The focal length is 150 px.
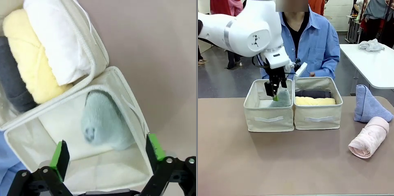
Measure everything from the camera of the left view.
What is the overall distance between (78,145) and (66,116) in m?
0.10

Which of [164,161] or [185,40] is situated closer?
[164,161]

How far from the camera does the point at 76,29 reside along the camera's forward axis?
176 mm

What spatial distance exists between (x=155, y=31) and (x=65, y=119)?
1.025ft

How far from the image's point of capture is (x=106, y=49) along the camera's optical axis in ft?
1.02

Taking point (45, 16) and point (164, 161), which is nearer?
point (164, 161)

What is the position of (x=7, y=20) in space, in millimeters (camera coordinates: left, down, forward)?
(191, -169, 244)

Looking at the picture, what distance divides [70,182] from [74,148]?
0.349 feet

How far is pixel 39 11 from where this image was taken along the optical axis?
0.750ft

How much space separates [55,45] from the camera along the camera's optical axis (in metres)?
0.25

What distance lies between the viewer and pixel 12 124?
0.855 feet

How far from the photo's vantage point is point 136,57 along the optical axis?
30.6 cm

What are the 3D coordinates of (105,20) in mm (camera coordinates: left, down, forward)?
(-18, -167, 289)

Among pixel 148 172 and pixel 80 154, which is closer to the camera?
pixel 148 172

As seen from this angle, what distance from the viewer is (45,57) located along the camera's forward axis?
275 mm

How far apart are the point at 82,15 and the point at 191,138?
1.312ft

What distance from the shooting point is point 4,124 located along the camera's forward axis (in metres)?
0.28

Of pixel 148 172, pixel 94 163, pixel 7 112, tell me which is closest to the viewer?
pixel 148 172

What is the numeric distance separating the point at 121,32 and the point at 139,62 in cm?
7.4

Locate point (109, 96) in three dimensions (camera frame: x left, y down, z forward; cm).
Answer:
(-1.6, -0.1, 21.2)

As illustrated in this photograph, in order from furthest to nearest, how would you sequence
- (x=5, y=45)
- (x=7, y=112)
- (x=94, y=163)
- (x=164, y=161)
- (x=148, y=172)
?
(x=94, y=163) → (x=7, y=112) → (x=5, y=45) → (x=148, y=172) → (x=164, y=161)

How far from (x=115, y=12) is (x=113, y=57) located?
4.02 inches

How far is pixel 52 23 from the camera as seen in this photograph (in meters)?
0.23
